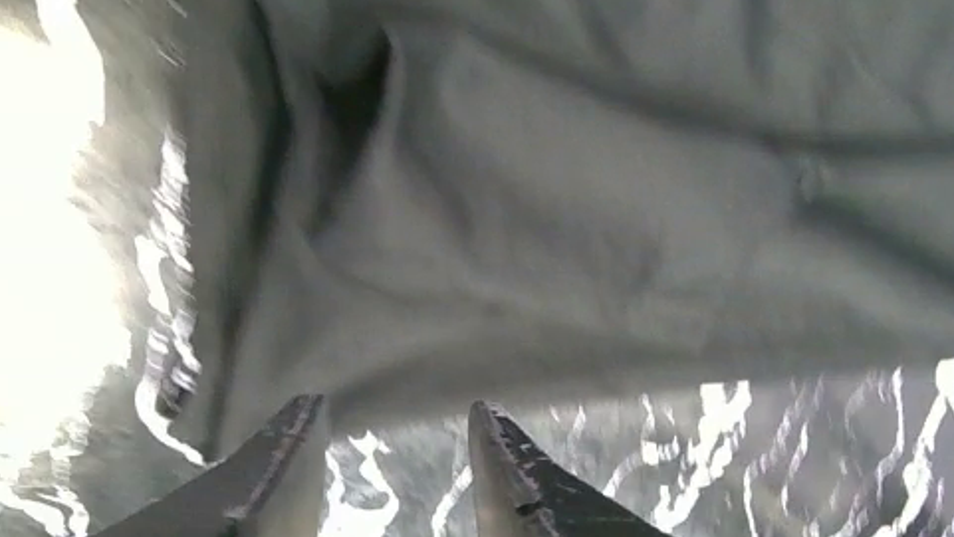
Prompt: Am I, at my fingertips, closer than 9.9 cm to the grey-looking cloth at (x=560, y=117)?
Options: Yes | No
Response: No

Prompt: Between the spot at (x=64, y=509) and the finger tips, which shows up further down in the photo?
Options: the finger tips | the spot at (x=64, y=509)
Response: the spot at (x=64, y=509)

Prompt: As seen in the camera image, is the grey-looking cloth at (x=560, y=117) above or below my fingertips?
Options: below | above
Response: above

